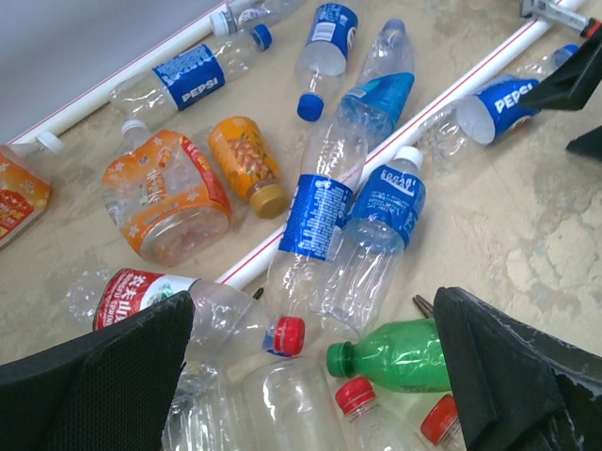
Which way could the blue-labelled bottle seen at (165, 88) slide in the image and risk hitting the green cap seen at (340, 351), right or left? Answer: right
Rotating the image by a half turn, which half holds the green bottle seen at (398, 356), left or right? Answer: left
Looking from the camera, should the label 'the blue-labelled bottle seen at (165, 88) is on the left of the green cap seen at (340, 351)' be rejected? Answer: no
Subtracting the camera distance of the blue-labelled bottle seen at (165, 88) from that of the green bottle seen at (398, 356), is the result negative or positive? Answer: negative
